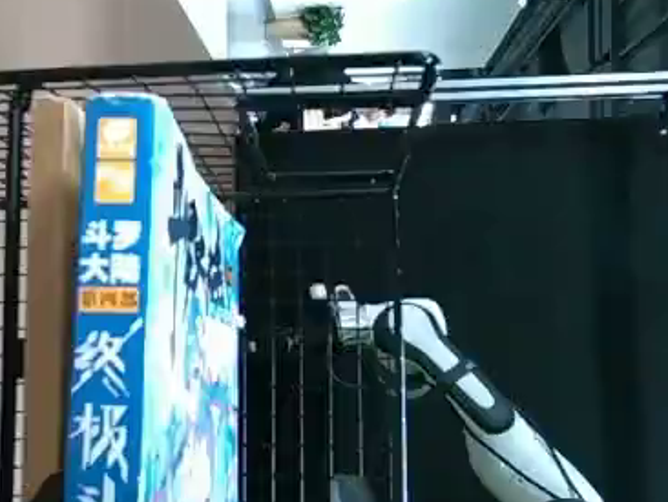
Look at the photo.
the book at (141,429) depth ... 13 cm
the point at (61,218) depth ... 16 cm
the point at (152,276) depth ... 14 cm
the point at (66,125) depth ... 17 cm
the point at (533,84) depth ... 139 cm
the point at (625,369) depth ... 143 cm
